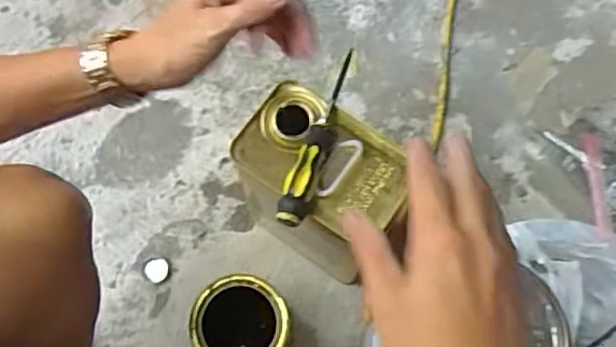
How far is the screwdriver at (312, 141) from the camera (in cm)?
59.7
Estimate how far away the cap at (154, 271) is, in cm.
81.3
